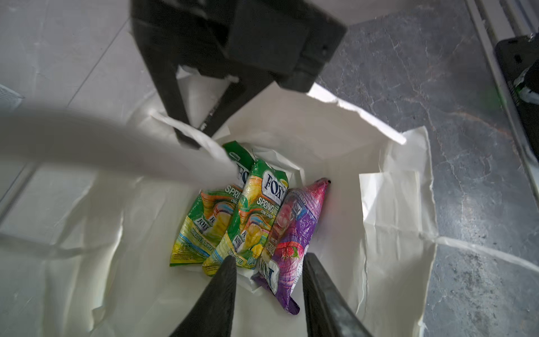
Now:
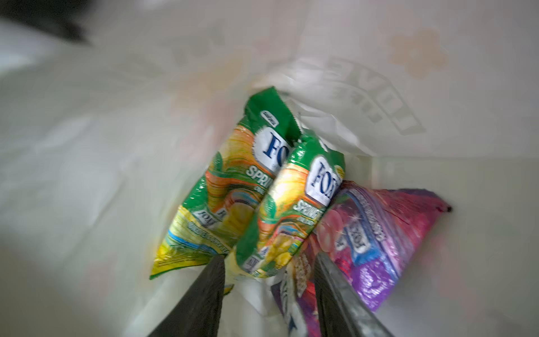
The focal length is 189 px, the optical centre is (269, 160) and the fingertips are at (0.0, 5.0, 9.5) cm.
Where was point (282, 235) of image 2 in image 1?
[253, 225]
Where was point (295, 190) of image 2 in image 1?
[256, 190]
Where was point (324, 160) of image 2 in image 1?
[270, 173]
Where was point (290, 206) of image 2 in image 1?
[255, 200]
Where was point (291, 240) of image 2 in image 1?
[260, 232]
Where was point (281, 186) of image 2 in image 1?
[247, 189]
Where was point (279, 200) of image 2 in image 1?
[248, 196]
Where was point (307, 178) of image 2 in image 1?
[262, 183]
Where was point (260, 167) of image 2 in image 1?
[233, 185]
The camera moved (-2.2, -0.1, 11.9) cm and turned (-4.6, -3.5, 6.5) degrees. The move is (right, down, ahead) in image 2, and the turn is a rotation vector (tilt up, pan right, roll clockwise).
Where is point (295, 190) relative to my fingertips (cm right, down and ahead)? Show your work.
Same point in image 1: (256, 190)
Lens distortion: small, but non-square pixels can throw off triangulation
Estimated depth ≈ 16.5 cm
Right of the camera ≈ 2.3 cm
Down from the camera ≈ 2.4 cm
Offset = (right, down, depth) - fingertips = (2.3, 2.4, 16.5) - (0.0, 5.0, 9.5) = (2.3, -2.6, 7.0) cm
Between the fingers? no
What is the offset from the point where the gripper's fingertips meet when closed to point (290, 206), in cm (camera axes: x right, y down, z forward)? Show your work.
Same point in image 1: (255, 200)
Lens distortion: small, but non-square pixels can throw off triangulation
Estimated depth ≈ 16.7 cm
Right of the camera ≈ 1.9 cm
Down from the camera ≈ 3.8 cm
Offset = (right, down, depth) - fingertips = (1.9, 3.8, 16.7) - (0.0, 5.0, 9.5) = (1.9, -1.2, 7.2) cm
Between the fingers? no
